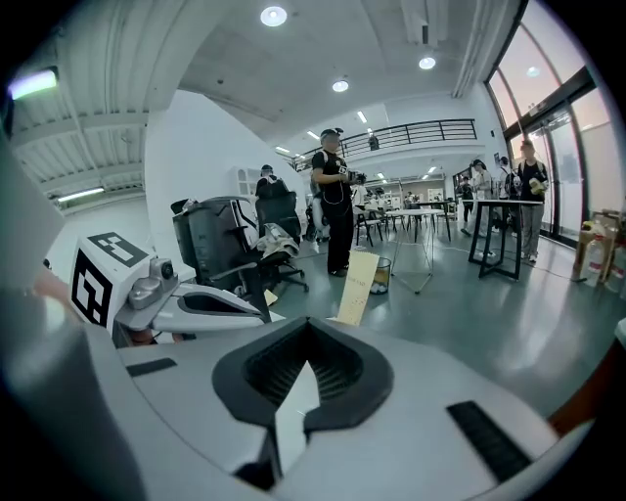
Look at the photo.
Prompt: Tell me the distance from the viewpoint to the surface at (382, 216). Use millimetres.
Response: 3363 millimetres

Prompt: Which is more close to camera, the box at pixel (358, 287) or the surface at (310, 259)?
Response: the box at pixel (358, 287)

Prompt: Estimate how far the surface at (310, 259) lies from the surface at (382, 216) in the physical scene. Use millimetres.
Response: 2235 millimetres

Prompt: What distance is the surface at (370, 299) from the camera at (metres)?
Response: 1.137 metres

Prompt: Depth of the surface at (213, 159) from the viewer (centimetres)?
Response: 221.2 centimetres

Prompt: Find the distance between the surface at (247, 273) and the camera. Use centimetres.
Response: 29.6 centimetres

